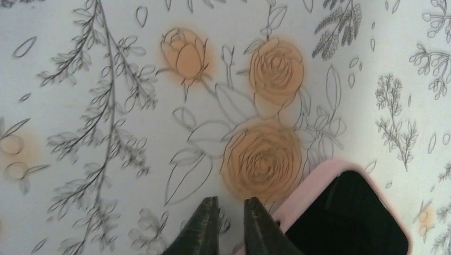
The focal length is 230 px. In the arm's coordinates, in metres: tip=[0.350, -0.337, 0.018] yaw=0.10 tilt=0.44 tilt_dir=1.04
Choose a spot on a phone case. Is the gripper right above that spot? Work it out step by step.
Phone case: pixel (331, 168)
Going straight down, the gripper lands at: (227, 204)
Offset right in the picture ≈ 0.051 m
Offset up in the picture ≈ 0.012 m
Picture right, in the arm's axes = (cos(yaw), sin(yaw)) = (cos(0.10), sin(0.10)) = (0.995, 0.100)
Picture up, in the arm's axes = (-sin(yaw), cos(yaw)) = (-0.100, 0.995)
Move = offset right × picture right + offset up × picture up = 0.051 × (0.995, 0.100) + 0.012 × (-0.100, 0.995) = (0.050, 0.017) m
New position = tip + move = (0.350, -0.337) + (0.050, 0.017) = (0.400, -0.320) m
Distance to move = √(0.050² + 0.017²) = 0.053 m
Lined up (within 0.02 m)? 0.053 ≥ 0.02, so no
